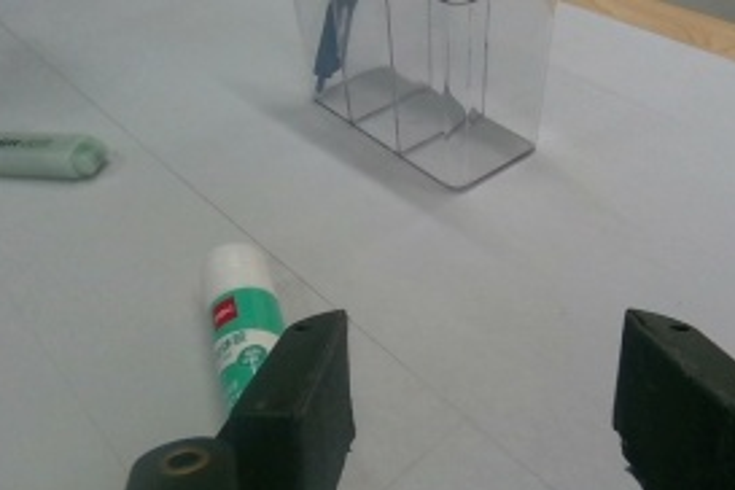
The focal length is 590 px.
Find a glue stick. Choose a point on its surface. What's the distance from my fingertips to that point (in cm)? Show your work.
Where the fingertips would meet: pixel (478, 356), depth ≈ 11.2 cm
Glue stick: pixel (246, 313), depth ≈ 19.7 cm
Forward = object depth - fingertip depth = 19.7 - 11.2 = 8.5 cm
Right of the fingertips ≈ -7.1 cm
Down from the fingertips ≈ -0.9 cm
Straight-line distance = sqrt(forward^2 + right^2 + down^2) = sqrt(8.5^2 + (-7.1)^2 + (-0.9)^2) = 11.1 cm
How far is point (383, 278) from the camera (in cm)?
24.2
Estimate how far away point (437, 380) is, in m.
0.21
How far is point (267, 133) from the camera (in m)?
0.32
